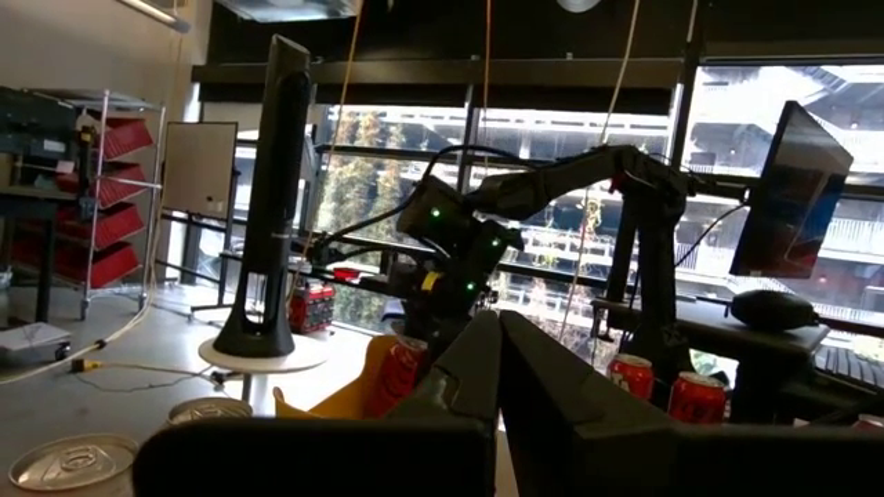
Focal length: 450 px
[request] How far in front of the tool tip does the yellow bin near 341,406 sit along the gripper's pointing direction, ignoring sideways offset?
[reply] The yellow bin near 341,406 is 31.2 centimetres ahead.
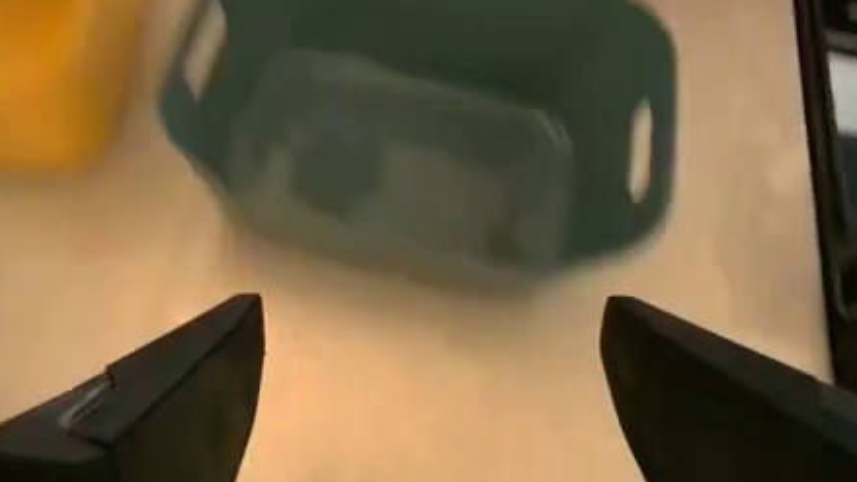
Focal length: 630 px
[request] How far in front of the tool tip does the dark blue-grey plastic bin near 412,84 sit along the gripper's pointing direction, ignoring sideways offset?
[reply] The dark blue-grey plastic bin near 412,84 is 38.6 centimetres ahead.
